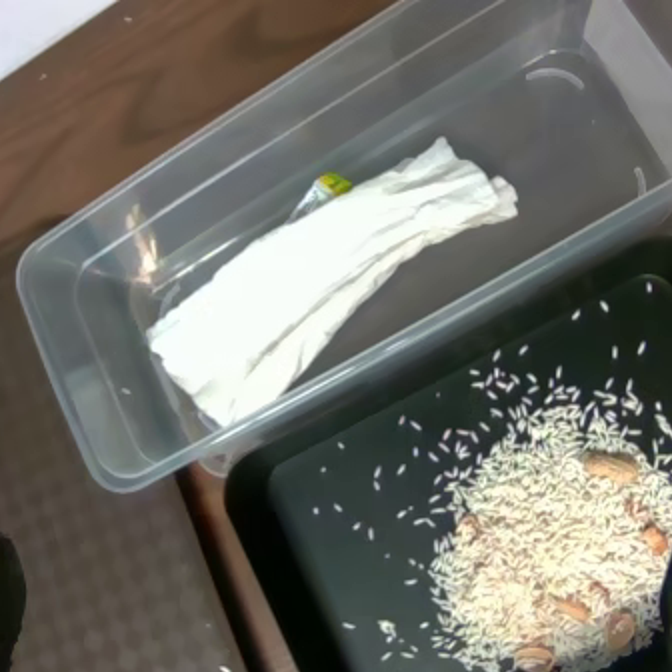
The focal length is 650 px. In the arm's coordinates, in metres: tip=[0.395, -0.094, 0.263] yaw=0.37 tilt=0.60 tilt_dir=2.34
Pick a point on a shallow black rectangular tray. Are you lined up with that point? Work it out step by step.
Shallow black rectangular tray: at (321, 541)
Spot straight below the gripper: (463, 481)
Error right in the picture ≈ -0.080 m
Error up in the picture ≈ -0.035 m
Picture right, in the arm's axes = (cos(yaw), sin(yaw)) = (cos(0.37), sin(0.37)) = (0.932, 0.362)
Picture up, in the arm's axes = (-sin(yaw), cos(yaw)) = (-0.362, 0.932)
Move = error right * picture right + error up * picture up = -0.080 * (0.932, 0.362) + (-0.035) * (-0.362, 0.932) = (-0.062, -0.062) m
Target = tip + move = (0.395, -0.094) + (-0.062, -0.062) = (0.333, -0.156) m
Distance to move = sqrt((-0.062)^2 + (-0.062)^2) = 0.088 m
Lined up (within 0.02 m)? 0.088 >= 0.02, so no
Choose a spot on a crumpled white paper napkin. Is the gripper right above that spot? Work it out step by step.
Crumpled white paper napkin: at (303, 281)
Spot straight below the gripper: (463, 481)
Error right in the picture ≈ -0.079 m
Error up in the picture ≈ 0.104 m
Picture right, in the arm's axes = (cos(yaw), sin(yaw)) = (cos(0.37), sin(0.37)) = (0.932, 0.362)
Picture up, in the arm's axes = (-sin(yaw), cos(yaw)) = (-0.362, 0.932)
Move = error right * picture right + error up * picture up = -0.079 * (0.932, 0.362) + 0.104 * (-0.362, 0.932) = (-0.111, 0.068) m
Target = tip + move = (0.395, -0.094) + (-0.111, 0.068) = (0.284, -0.026) m
Distance to move = sqrt((-0.111)^2 + 0.068^2) = 0.130 m
Lined up (within 0.02 m)? 0.130 >= 0.02, so no
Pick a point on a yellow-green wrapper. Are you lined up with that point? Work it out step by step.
Yellow-green wrapper: at (335, 189)
Spot straight below the gripper: (463, 481)
Error right in the picture ≈ -0.062 m
Error up in the picture ≈ 0.154 m
Picture right, in the arm's axes = (cos(yaw), sin(yaw)) = (cos(0.37), sin(0.37)) = (0.932, 0.362)
Picture up, in the arm's axes = (-sin(yaw), cos(yaw)) = (-0.362, 0.932)
Move = error right * picture right + error up * picture up = -0.062 * (0.932, 0.362) + 0.154 * (-0.362, 0.932) = (-0.114, 0.121) m
Target = tip + move = (0.395, -0.094) + (-0.114, 0.121) = (0.281, 0.027) m
Distance to move = sqrt((-0.114)^2 + 0.121^2) = 0.166 m
Lined up (within 0.02 m)? 0.166 >= 0.02, so no
